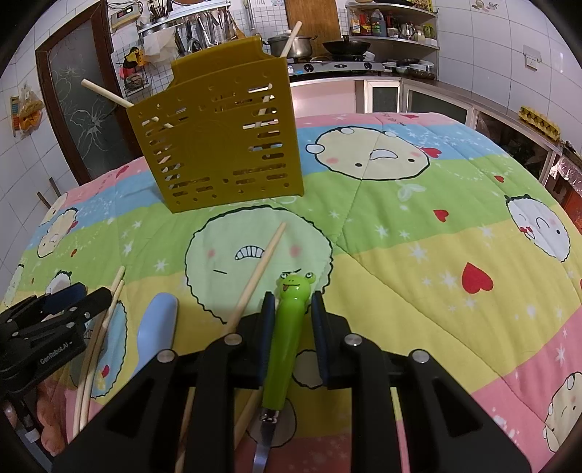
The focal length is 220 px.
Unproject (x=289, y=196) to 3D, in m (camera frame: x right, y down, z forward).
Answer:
(-0.002, -0.041, 0.214)

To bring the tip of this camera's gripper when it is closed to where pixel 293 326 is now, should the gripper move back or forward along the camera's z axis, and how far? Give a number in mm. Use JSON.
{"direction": "back", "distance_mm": 22}

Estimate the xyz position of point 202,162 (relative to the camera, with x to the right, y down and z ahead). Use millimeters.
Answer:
(-83, -71, 189)

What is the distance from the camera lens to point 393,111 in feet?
4.035

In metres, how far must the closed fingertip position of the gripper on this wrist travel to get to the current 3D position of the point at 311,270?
0.029

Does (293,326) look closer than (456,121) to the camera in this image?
Yes

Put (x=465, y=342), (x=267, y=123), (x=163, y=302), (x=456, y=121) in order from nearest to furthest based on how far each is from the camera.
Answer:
(x=465, y=342)
(x=163, y=302)
(x=267, y=123)
(x=456, y=121)

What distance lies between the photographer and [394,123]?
12.10 inches

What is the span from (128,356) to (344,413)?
0.147m

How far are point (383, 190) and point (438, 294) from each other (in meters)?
0.110

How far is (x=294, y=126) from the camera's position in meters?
0.171

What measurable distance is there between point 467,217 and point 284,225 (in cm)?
16.2

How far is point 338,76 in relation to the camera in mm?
954

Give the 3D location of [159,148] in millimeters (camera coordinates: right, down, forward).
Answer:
(-125, -86, 174)

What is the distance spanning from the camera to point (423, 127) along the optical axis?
0.292 metres

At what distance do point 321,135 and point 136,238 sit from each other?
272 millimetres

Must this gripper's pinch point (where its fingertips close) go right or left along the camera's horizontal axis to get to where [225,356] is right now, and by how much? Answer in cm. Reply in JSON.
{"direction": "left", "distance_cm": 2.3}

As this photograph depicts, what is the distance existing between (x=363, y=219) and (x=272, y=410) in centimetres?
14.9

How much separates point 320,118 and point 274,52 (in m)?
1.070

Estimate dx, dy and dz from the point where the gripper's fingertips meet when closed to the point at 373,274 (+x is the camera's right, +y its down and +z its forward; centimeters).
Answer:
(5.2, -1.3, 1.1)

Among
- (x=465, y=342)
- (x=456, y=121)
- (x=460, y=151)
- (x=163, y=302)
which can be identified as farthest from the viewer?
(x=456, y=121)

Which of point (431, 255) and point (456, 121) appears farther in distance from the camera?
point (456, 121)

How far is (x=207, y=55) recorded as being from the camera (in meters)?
0.168

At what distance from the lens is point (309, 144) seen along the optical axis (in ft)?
0.924

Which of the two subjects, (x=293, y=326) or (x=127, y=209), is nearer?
(x=293, y=326)

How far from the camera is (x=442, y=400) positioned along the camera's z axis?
0.142 feet

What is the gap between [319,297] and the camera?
109 millimetres
